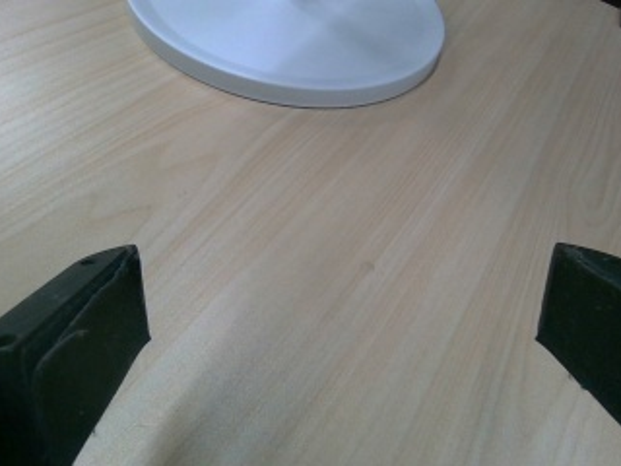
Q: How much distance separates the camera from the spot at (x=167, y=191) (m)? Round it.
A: around 0.18 m
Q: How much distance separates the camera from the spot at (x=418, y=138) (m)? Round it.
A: around 0.23 m
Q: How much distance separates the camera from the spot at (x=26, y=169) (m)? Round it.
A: around 0.17 m
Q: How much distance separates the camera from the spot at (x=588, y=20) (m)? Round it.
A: around 0.36 m
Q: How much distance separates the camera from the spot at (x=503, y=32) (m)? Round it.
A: around 0.32 m
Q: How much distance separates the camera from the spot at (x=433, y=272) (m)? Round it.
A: around 0.18 m
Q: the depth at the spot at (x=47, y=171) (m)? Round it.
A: around 0.18 m
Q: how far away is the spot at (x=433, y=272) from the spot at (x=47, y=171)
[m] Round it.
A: around 0.17 m
